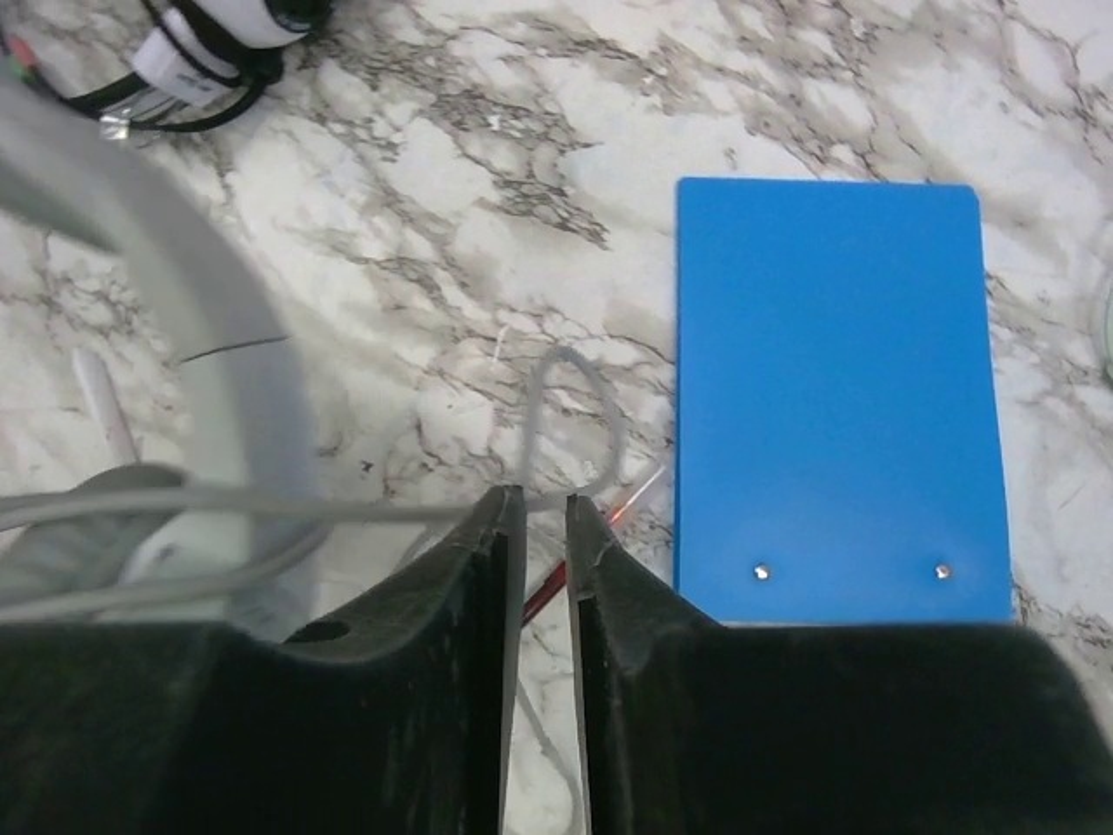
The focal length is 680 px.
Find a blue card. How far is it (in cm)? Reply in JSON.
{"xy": [840, 479], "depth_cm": 33.7}
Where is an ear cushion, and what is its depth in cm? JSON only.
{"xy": [75, 555], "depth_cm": 13.0}
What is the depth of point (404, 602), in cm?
8.6
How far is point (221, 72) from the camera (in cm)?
33.8
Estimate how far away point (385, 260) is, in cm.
36.0
